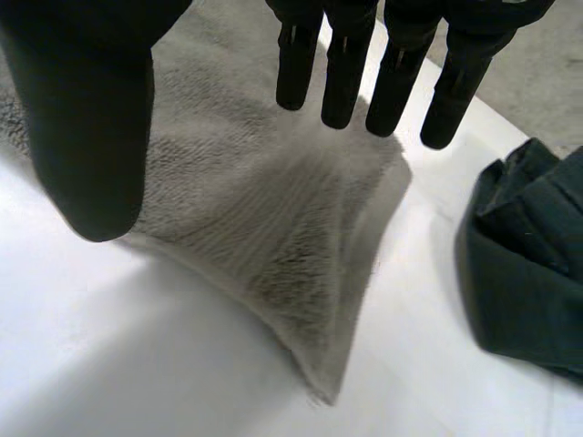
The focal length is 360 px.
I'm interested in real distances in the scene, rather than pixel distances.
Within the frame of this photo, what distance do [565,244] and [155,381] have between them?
250 millimetres

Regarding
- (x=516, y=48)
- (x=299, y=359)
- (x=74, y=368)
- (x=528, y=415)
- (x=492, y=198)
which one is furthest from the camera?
(x=516, y=48)

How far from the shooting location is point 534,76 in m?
0.529

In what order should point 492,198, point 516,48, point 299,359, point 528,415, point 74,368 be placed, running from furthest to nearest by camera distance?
point 516,48 > point 492,198 > point 528,415 > point 299,359 > point 74,368

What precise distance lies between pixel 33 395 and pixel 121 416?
0.030 m

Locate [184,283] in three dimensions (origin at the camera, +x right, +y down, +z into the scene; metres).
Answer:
(-0.047, 0.031, 0.163)

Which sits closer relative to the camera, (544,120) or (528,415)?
(528,415)

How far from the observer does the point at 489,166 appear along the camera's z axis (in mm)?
371

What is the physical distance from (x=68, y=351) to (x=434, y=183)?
0.948ft

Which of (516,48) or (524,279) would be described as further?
(516,48)

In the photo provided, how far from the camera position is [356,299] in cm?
20.4

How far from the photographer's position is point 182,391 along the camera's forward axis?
5.53 inches

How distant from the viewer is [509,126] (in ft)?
1.819

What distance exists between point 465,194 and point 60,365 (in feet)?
1.068

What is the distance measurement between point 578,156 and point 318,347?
292mm

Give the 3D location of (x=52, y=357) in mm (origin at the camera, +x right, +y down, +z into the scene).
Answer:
(-87, 52, 131)

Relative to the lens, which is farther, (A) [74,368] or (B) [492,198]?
(B) [492,198]

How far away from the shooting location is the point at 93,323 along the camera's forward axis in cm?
14.1

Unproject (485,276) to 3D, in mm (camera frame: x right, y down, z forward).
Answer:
(131, 40, 237)

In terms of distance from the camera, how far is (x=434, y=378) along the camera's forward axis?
0.196 metres

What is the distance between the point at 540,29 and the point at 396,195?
0.436m

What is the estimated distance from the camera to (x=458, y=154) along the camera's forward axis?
0.378m

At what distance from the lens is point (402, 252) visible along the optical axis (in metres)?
0.243
